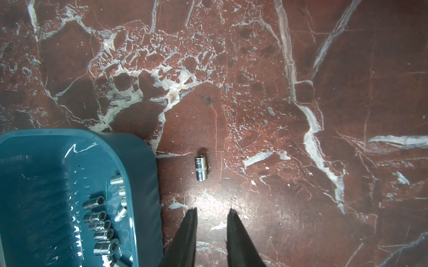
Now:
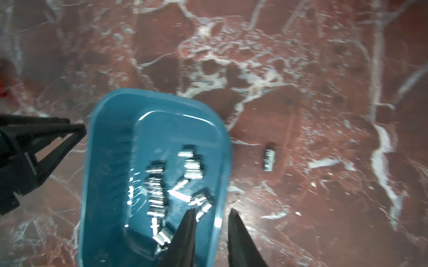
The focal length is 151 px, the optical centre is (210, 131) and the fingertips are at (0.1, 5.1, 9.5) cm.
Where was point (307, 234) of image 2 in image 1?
[260, 237]
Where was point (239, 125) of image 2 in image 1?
[166, 137]
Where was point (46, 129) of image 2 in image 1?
out of view
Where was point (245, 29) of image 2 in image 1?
[148, 33]
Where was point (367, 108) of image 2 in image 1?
[287, 90]
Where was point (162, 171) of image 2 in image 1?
[99, 204]
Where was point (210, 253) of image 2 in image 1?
out of view
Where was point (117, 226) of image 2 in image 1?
out of view
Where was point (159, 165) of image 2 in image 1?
[95, 198]
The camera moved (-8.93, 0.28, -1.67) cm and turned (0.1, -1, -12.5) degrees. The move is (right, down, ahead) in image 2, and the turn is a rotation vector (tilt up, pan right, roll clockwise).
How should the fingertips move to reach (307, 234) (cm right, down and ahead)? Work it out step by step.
In image 1: (260, 237)
Lens distortion: small
Corrected for the turn = (260, 237) rotated by (-0.1, 1, 12.5) degrees = (239, 247)
Parallax in x = 239 - 307 = -68 px
Pixels from centre = 239 - 210 = 29 px
Depth = (focal length · move right - pixels from centre · move ahead) / parallax = (151 · (-8.93) - 29 · (-1.67)) / (-68) = (-1348.43 - (-48.43)) / (-68) = -1300 / (-68) = 19.1 cm
Right of the camera ≈ 12.4 cm
Down from the camera ≈ 12.3 cm
Offset = (right, down, depth) - fingertips = (12.4, 12.3, 19.1) - (0.1, 5.1, 9.5) = (12.3, 7.2, 9.6) cm
Is that point where the fingertips would close? no
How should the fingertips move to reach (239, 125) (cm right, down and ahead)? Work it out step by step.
In image 1: (166, 137)
Lens distortion: small
Corrected for the turn = (166, 137) rotated by (-0.1, 1, 12.5) degrees = (169, 128)
Parallax in x = 169 - 239 = -70 px
Pixels from centre = 169 - 210 = -41 px
Depth = (focal length · move right - pixels from centre · move ahead) / parallax = (151 · (-8.93) - (-41) · (-1.67)) / (-70) = (-1348.43 - 68.47) / (-70) = -1416.9 / (-70) = 20.2 cm
Right of the camera = (x - centre x) · depth / focal length = (239 - 210) · 20.2 / 151 = 3.9 cm
Down from the camera = (y - centre y) · depth / focal length = (125 - 131) · 20.2 / 151 = -0.8 cm
Offset = (right, down, depth) - fingertips = (3.9, -0.8, 20.2) - (0.1, 5.1, 9.5) = (3.8, -5.9, 10.7) cm
Is that point where the fingertips would close? no
